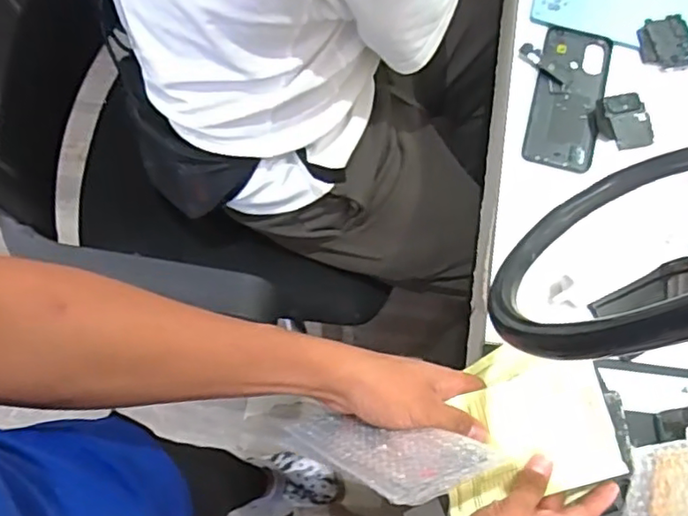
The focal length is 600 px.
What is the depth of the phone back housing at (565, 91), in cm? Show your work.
Endpoints: (571, 29), (548, 167)
Actual size ≈ 15.0 cm
Apparent size = √((571 − 548)² + (167 − 29)²) = 140 px
Depth = focal length × actual size / apparent size = 600 × 15.0 / 140 = 64.3 cm
